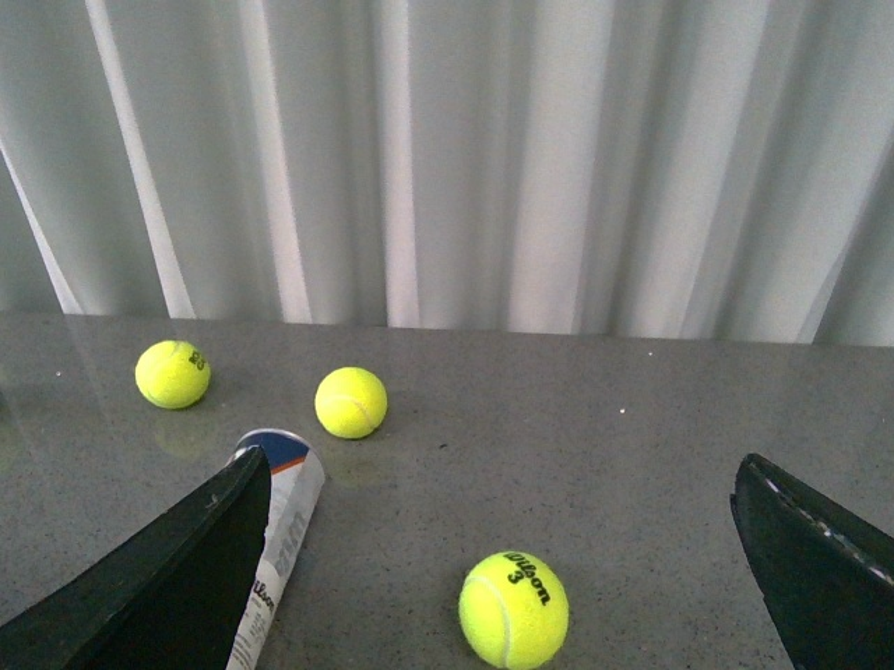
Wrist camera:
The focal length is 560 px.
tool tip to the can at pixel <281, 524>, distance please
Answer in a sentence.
Distance from the claw tips to the can at pixel <281, 524> is estimated at 32 cm.
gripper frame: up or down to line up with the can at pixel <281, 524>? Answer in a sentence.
In the gripper's frame, the vertical direction toward the can at pixel <281, 524> is down.
